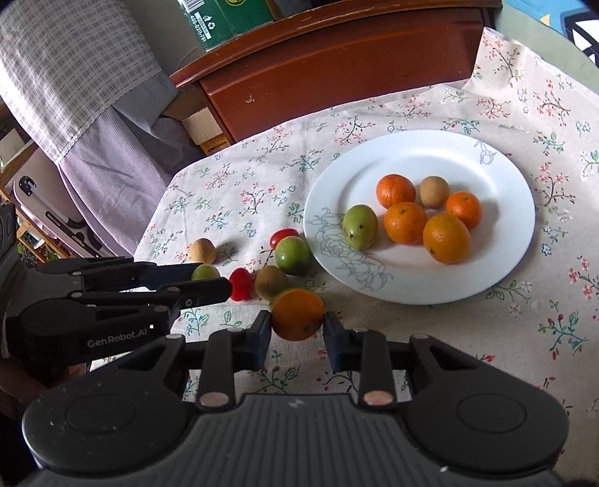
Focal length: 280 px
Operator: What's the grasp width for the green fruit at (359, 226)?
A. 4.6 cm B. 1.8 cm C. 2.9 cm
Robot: C.
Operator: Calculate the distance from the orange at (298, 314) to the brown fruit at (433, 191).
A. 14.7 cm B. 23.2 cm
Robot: A.
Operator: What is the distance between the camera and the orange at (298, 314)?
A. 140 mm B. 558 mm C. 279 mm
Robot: A.
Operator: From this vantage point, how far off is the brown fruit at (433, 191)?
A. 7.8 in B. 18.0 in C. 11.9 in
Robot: A.
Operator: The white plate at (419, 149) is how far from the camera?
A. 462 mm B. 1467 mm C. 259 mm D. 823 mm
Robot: C.
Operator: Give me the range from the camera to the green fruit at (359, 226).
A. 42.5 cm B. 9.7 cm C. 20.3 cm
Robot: C.
